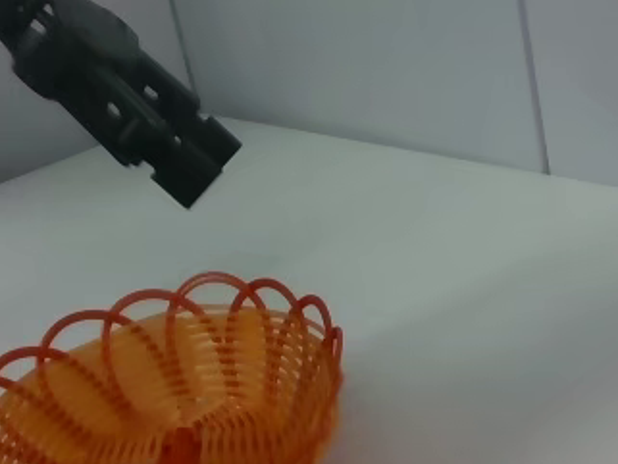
Work out how far the spot at <441, 66> is from the camera's viewpoint.
=> 735 mm
Of the two, the spot at <303, 412> and the spot at <357, 141>, which is closest to the camera?
=> the spot at <303, 412>
Which has the larger distance to the camera, the spot at <565, 420> or the spot at <197, 58>?
=> the spot at <197, 58>
